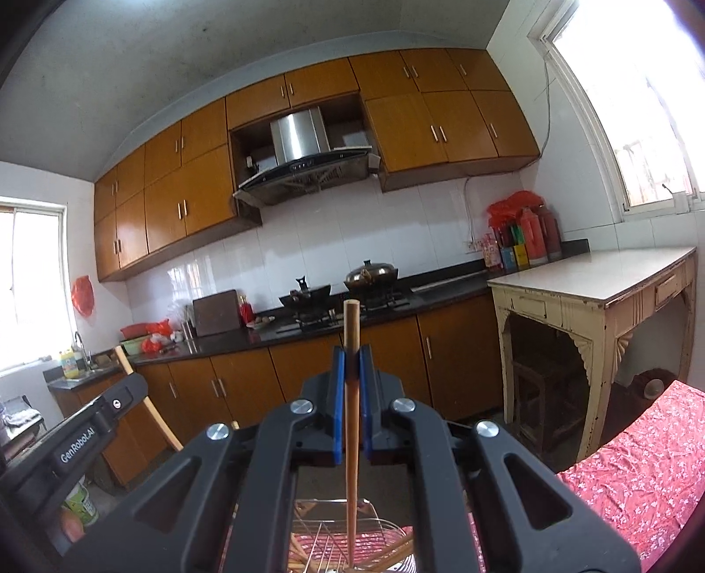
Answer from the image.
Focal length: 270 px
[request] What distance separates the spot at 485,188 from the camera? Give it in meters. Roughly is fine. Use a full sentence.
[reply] The camera sees the spot at 485,188 at a depth of 1.7 metres.
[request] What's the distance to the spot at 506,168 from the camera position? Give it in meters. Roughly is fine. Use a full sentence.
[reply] By my estimate, the spot at 506,168 is 1.5 metres from the camera.
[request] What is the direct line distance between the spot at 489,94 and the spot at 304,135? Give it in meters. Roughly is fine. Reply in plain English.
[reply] Straight-line distance, the spot at 489,94 to the spot at 304,135: 1.3 metres.
